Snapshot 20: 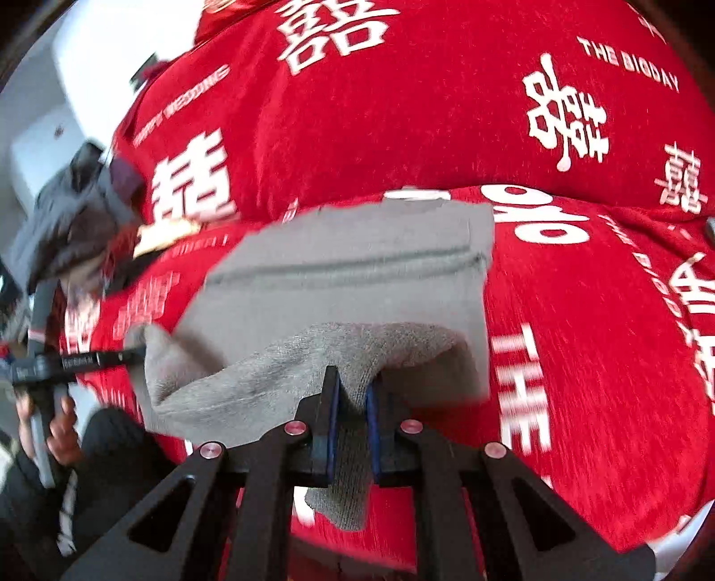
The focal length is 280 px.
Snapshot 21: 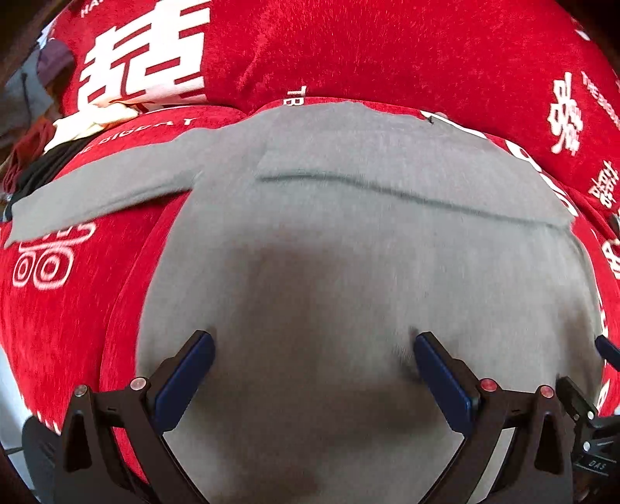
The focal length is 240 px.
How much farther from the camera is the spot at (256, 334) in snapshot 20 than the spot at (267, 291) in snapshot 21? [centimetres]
17.7 centimetres

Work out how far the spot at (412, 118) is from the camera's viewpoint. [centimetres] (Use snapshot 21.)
28.6 centimetres

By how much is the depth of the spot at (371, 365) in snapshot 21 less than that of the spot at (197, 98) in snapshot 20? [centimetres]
37.7 centimetres

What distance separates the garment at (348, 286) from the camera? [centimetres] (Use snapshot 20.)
30.6 centimetres

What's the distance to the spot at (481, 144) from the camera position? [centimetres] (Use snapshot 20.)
35.7 centimetres

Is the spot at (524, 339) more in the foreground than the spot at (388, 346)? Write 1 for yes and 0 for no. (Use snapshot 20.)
0

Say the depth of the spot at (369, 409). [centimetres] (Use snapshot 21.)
9.6 centimetres

